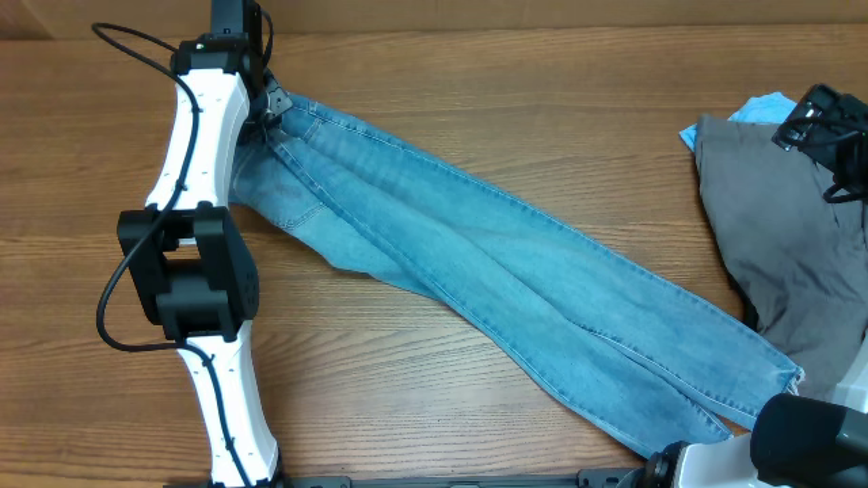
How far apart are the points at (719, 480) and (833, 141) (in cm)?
34.1
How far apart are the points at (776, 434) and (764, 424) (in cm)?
2.5
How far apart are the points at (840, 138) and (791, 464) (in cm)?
32.2
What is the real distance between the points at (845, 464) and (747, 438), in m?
0.153
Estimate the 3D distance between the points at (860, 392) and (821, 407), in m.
0.026
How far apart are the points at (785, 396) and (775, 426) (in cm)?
2.5
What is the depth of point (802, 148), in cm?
59.4
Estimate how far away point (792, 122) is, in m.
0.611
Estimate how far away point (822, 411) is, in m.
0.422
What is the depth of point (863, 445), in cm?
38.9
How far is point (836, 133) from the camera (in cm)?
58.8
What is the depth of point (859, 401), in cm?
41.1
